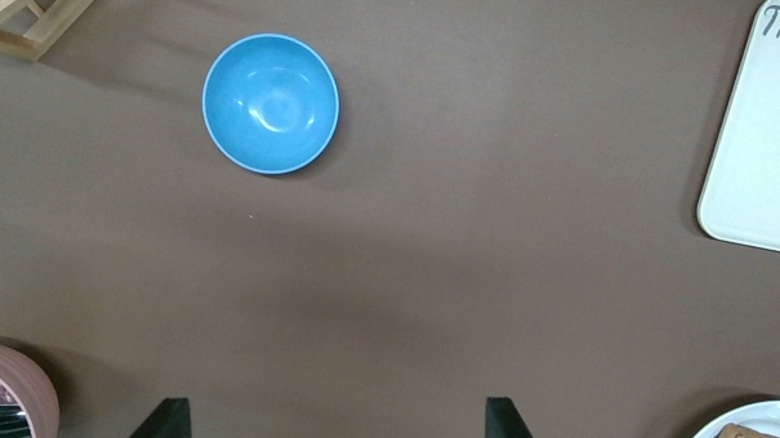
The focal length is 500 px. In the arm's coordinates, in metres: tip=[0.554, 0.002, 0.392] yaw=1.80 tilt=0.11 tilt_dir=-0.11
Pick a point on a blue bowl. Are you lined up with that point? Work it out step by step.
Blue bowl: at (271, 94)
Spot straight below the gripper: (374, 207)
Gap right in the image ≈ -0.106 m
Gap up in the image ≈ 0.124 m
Image right, in the arm's axes = (cos(yaw), sin(yaw)) = (cos(1.80), sin(1.80)) = (-0.227, 0.974)
Image up, in the arm's axes = (-sin(yaw), cos(yaw)) = (-0.974, -0.227)
Move = gap right · image right + gap up · image up = -0.106 · (-0.227, 0.974) + 0.124 · (-0.974, -0.227) = (-0.097, -0.131) m
Target = tip + move = (0.554, 0.002) + (-0.097, -0.131) = (0.457, -0.129) m
Distance to move = √((-0.097)² + (-0.131)²) = 0.163 m
Lined up (within 0.02 m)? 0.163 ≥ 0.02, so no
